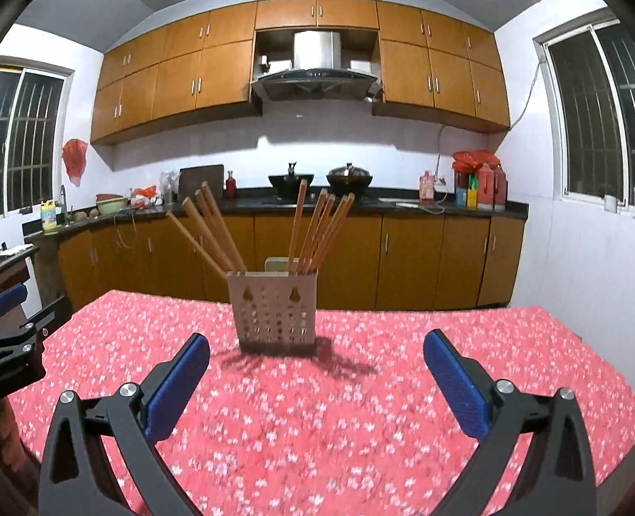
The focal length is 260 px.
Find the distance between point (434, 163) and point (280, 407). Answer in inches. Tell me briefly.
About 84.3 in, straight-line.

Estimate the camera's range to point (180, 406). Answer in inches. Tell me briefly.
Roughly 2.9 in from the viewpoint.

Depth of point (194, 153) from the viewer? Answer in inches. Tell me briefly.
Close to 74.2 in.

